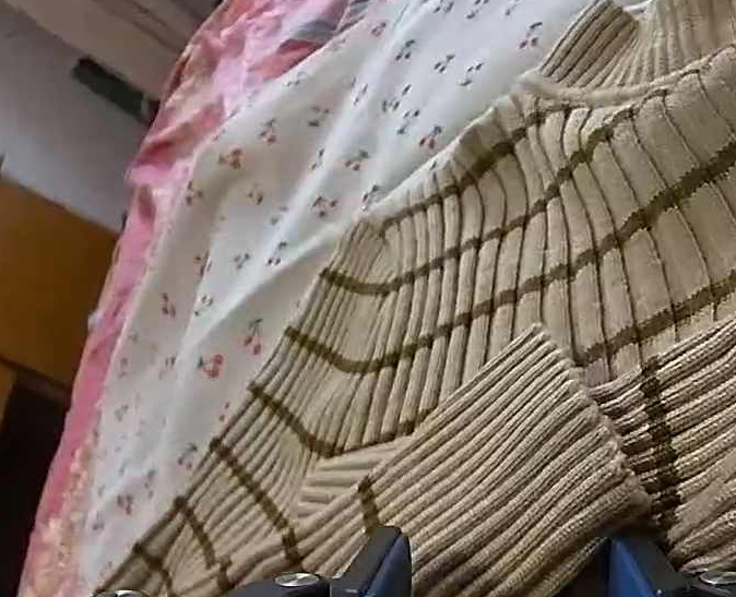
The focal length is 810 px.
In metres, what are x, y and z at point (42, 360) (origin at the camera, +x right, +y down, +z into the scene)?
(-0.547, 0.095, 1.285)

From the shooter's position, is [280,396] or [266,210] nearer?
[280,396]

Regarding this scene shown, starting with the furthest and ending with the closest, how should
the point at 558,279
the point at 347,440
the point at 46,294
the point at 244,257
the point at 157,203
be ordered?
the point at 46,294
the point at 157,203
the point at 244,257
the point at 347,440
the point at 558,279

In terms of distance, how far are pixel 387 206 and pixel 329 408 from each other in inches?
2.95

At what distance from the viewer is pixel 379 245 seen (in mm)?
286

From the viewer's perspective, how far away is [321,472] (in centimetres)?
19.4

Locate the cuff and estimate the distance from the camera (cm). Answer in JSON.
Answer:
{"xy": [508, 434], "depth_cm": 16.5}

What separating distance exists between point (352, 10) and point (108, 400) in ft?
1.060

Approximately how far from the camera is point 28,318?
4.271ft

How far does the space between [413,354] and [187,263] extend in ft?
0.943

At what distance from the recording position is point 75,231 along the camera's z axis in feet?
4.669

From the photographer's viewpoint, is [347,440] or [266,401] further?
[266,401]

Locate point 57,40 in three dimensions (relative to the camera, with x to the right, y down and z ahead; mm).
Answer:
(-964, -777, 2277)

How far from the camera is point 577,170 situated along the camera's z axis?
209 mm

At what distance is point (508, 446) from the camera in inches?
6.39

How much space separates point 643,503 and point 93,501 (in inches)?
18.99

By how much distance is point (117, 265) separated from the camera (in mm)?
883

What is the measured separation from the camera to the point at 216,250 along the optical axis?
454 mm
